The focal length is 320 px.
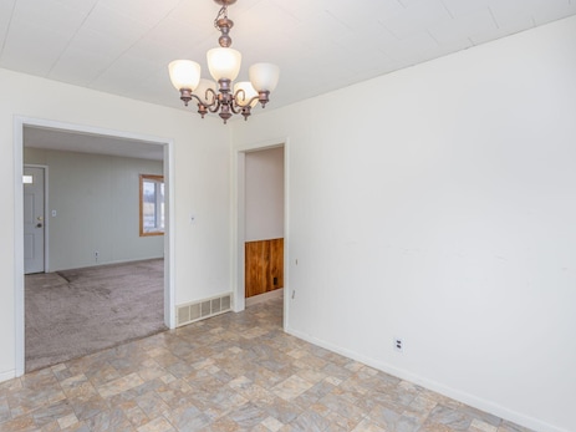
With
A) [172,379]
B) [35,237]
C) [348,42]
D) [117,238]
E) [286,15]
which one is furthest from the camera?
[117,238]

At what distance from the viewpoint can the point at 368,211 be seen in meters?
2.84

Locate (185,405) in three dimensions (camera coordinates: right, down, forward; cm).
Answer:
(-71, 130, 221)

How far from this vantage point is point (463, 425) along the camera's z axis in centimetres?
218

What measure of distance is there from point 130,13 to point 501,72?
2.32 metres

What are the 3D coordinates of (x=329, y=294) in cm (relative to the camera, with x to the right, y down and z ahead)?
(38, 75, 316)

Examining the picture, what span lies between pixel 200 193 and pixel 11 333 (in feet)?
7.05

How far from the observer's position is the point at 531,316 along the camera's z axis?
216 cm

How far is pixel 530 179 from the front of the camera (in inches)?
83.5

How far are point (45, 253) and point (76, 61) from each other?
513 centimetres

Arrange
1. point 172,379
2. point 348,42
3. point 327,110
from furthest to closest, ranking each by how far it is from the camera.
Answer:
point 327,110
point 172,379
point 348,42

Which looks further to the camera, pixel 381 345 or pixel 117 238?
pixel 117 238

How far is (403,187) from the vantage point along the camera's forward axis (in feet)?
8.64

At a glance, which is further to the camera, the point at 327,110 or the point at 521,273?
the point at 327,110

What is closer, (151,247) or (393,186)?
(393,186)

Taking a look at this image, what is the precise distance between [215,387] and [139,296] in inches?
106

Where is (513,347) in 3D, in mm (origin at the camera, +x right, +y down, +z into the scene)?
(1417, 834, 2222)

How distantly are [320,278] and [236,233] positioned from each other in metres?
1.34

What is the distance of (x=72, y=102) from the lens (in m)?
2.69

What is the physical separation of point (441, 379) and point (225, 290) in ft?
8.14

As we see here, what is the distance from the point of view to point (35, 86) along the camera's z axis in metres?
2.46

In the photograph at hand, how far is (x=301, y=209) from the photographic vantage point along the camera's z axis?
3.35 meters

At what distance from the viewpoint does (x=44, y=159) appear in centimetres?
576
